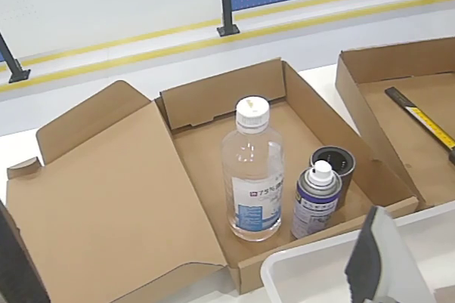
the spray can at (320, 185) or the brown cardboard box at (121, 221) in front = spray can
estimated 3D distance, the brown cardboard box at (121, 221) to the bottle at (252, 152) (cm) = 18.9
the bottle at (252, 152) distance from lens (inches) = 13.7
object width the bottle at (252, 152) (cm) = 6.1
